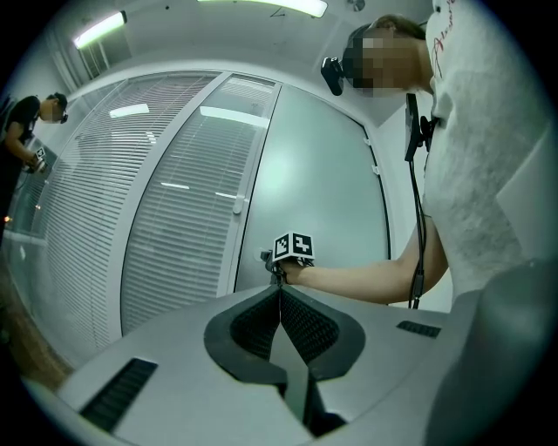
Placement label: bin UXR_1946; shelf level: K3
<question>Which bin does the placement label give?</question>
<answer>The placement label gives bin UXR_1946.</answer>
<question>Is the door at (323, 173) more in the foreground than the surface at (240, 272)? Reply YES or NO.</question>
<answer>NO</answer>
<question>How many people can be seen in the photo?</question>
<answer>Two</answer>
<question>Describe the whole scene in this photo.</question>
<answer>A fisheye view looks past dark, textured gripper jaws over a pale surface in a brightly lit room. On the right, a person in a light top wearing head-mounted gear reaches out an arm, with a cube bearing black-and-white markers at the hand. Behind are tall glass panels, some with blinds, and another person in dark clothing stands at the far left.</answer>
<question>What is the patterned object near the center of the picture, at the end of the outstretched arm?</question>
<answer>A cube with black-and-white markers</answer>
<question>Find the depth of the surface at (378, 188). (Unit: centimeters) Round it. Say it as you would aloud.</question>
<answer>Seventy-seven centimetres</answer>
